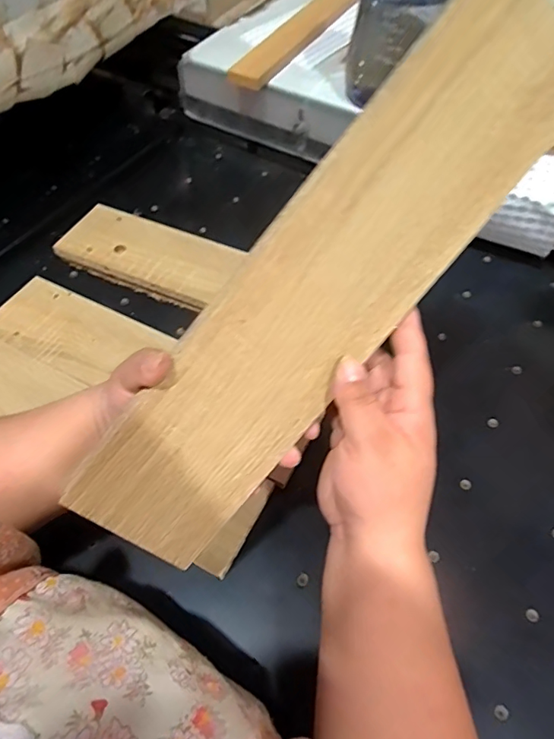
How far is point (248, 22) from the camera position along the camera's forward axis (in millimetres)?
703

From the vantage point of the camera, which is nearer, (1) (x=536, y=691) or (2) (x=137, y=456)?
(2) (x=137, y=456)

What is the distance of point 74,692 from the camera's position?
0.668 feet

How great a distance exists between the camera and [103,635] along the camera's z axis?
23.5 cm

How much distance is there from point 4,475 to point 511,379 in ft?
1.53

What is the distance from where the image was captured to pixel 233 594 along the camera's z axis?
0.38m

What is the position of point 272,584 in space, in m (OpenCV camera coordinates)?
(-0.004, 0.177, 0.385)

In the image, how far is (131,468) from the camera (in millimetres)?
273

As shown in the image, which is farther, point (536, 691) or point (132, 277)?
point (132, 277)

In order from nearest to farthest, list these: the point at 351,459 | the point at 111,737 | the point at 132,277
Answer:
the point at 111,737 → the point at 351,459 → the point at 132,277

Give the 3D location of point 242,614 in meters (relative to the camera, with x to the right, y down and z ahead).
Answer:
(-0.028, 0.195, 0.371)

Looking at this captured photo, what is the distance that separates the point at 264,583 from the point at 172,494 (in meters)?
0.15

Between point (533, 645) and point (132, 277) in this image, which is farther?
point (132, 277)

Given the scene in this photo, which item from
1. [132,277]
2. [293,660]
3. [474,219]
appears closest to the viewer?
[474,219]

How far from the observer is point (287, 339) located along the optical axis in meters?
0.28

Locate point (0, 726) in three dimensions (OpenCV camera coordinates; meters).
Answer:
(-0.108, 0.139, 0.178)

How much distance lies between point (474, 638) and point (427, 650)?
0.499ft

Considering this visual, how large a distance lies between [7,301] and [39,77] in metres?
0.24

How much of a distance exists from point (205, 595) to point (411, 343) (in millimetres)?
259

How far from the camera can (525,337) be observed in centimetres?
53.1

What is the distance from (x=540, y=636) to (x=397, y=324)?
282mm

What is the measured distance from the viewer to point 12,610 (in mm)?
223

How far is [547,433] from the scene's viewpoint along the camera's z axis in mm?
466
